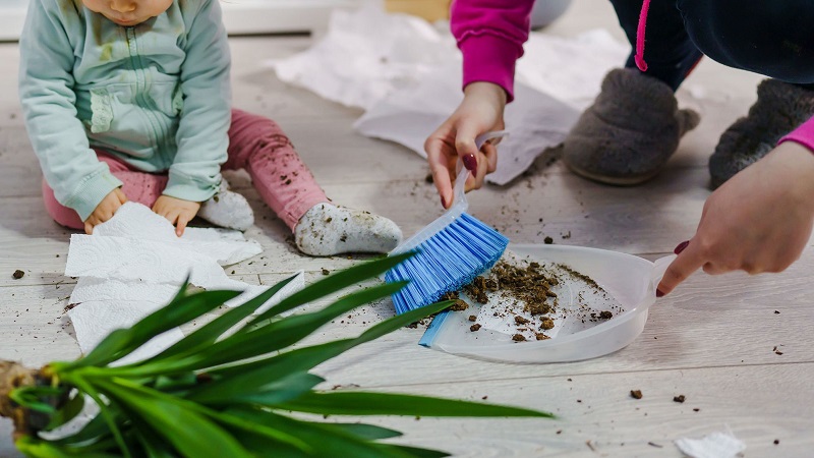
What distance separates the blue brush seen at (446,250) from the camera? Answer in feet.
~4.6 feet

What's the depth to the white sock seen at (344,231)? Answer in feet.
~4.9 feet

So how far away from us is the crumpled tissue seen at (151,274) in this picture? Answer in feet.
~4.6 feet

